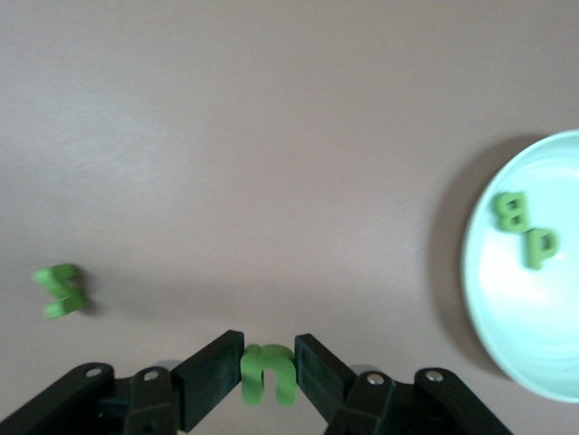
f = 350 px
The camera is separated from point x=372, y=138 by 10.1 inches.
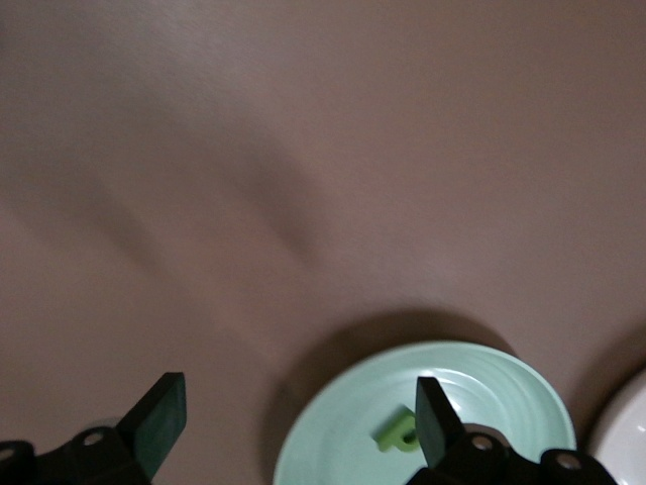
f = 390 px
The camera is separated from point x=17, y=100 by 7.9 inches.
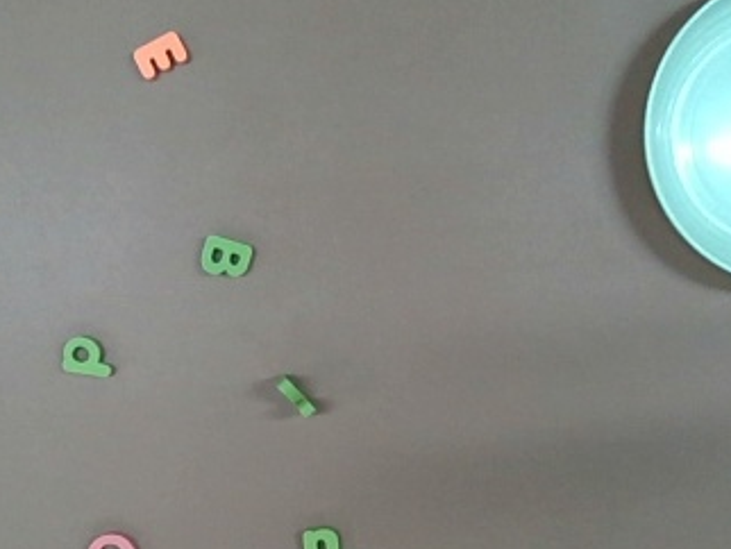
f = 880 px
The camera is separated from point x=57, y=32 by 22.3 inches.
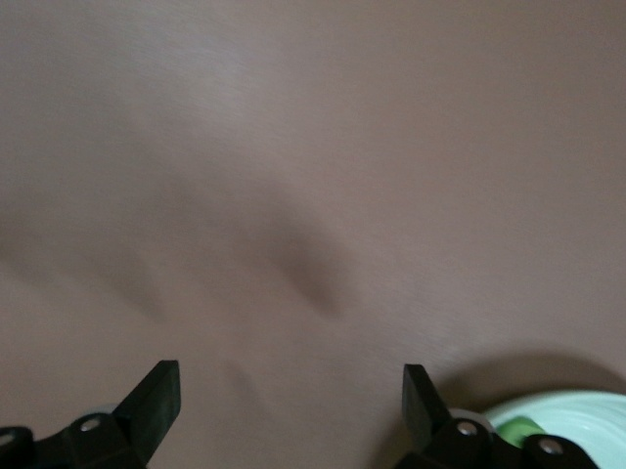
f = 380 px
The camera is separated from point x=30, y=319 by 7.6 inches.
